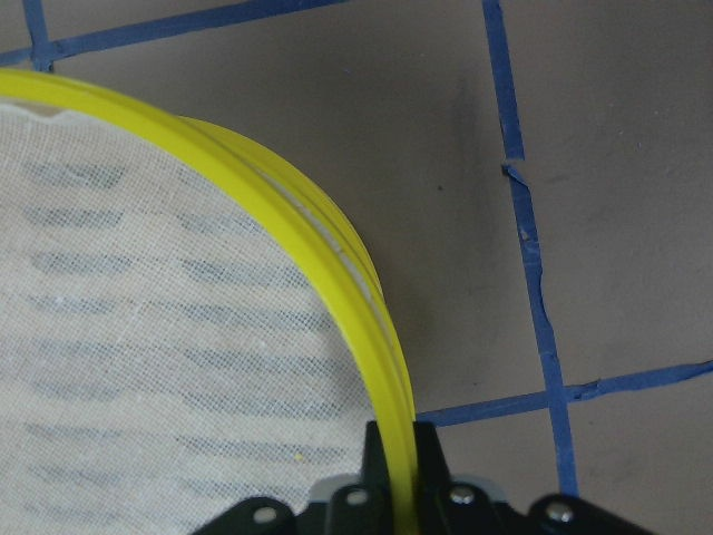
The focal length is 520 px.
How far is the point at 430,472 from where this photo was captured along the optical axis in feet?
0.416

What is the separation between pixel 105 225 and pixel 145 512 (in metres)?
0.093

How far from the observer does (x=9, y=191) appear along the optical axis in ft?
0.516

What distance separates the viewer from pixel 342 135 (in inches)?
11.03

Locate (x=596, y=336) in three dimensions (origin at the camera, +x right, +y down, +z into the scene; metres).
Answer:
(0.132, 0.038, 0.288)

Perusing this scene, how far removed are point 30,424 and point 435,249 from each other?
19.9cm

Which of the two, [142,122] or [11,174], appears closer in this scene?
[142,122]

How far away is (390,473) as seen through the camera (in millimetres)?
126

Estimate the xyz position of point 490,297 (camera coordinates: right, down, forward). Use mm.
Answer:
(73, 16, 287)

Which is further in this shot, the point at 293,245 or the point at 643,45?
the point at 643,45

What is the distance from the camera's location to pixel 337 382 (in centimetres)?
15.7

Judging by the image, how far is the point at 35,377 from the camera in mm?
165

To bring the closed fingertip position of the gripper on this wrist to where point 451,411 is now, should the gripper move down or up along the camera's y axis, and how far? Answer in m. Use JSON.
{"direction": "down", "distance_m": 0.024}

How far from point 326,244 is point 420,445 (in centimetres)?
6.1

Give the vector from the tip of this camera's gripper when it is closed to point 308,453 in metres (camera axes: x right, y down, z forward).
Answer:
(-0.028, 0.000, 0.001)

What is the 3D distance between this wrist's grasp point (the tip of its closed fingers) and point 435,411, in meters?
0.138

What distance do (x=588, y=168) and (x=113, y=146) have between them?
0.236m

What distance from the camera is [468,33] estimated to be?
275mm

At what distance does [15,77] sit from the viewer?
0.413ft

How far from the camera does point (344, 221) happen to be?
10.68 inches

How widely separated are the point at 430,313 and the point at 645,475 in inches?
6.10

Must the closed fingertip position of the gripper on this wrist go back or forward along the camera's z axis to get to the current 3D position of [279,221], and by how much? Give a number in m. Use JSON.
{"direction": "back", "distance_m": 0.039}

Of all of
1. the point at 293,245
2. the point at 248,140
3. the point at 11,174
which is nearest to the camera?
the point at 293,245

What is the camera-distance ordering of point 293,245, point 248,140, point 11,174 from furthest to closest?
point 248,140 → point 11,174 → point 293,245

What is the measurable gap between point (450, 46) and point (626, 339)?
18.7cm

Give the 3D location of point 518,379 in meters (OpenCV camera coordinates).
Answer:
(0.090, 0.063, 0.291)

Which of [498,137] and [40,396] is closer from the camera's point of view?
[40,396]
